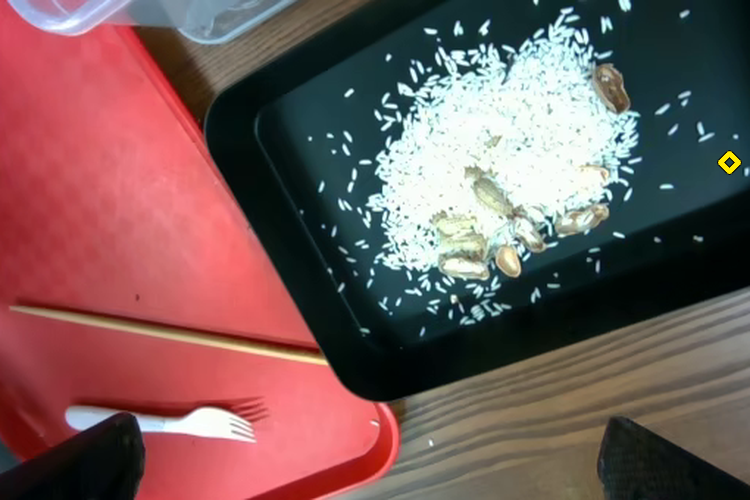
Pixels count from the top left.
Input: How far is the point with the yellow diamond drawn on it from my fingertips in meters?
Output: 0.241 m.
